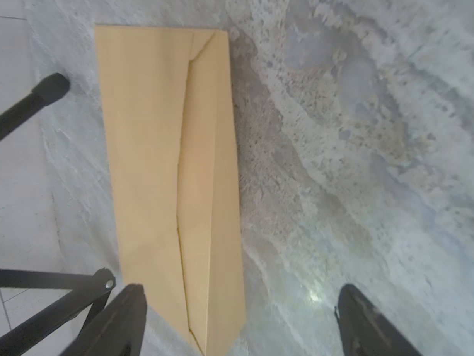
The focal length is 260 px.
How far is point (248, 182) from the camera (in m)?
0.139
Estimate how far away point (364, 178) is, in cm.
10.4
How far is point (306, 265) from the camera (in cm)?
13.1
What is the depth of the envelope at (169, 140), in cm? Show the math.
Real size ≈ 21.2 cm
Opposite edges: (161, 27), (184, 339)
Size in pixels = sqrt((184 - 161)^2 + (339 - 27)^2) = 313 px
Distance = focal length * real size / size in pixels = 260 * 21.2 / 313 = 17.6 cm
